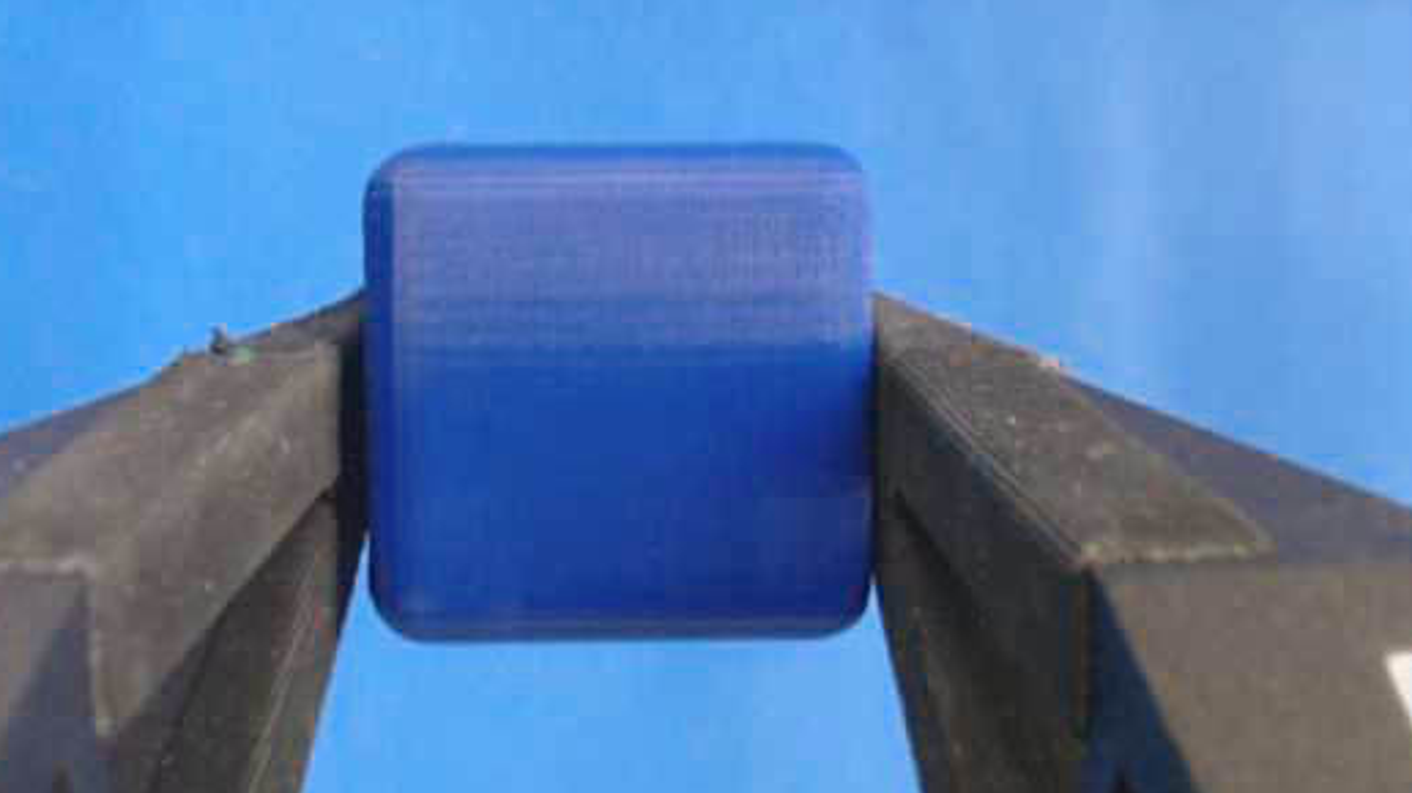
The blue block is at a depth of 13.9 cm.
